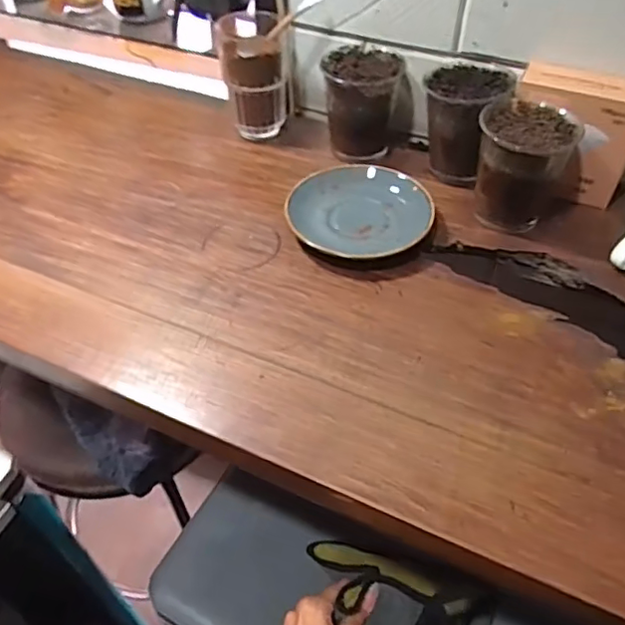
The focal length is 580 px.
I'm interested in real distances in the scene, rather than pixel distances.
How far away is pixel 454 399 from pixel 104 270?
1.097ft

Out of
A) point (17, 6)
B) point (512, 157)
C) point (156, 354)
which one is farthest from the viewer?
point (17, 6)

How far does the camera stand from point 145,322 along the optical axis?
49.8 cm

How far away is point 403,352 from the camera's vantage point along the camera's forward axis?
475mm

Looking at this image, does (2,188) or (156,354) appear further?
(2,188)

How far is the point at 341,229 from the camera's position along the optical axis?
575 millimetres

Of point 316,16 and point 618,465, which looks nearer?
point 618,465

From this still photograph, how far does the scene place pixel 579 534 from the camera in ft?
1.244

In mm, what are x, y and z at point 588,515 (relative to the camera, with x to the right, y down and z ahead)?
(183, 134, 386)

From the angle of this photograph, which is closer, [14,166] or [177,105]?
[14,166]

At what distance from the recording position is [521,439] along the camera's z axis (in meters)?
0.420

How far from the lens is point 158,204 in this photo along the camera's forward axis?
24.17 inches

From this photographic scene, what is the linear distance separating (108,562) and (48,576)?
0.340 metres

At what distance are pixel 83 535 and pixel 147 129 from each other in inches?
34.19

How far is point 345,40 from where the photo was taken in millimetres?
634

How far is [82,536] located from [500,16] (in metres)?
1.170

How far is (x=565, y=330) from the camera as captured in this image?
0.491m

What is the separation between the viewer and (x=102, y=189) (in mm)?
636

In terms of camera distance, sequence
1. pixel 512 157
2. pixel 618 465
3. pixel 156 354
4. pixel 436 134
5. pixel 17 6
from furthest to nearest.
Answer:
pixel 17 6 → pixel 436 134 → pixel 512 157 → pixel 156 354 → pixel 618 465

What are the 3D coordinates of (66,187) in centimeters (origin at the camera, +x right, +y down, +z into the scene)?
(-26.9, -13.6, 63.7)

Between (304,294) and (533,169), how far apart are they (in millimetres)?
237

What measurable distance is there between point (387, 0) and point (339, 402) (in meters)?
0.418

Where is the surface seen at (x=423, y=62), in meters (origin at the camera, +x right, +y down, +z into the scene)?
(0.116, -0.261, 0.610)
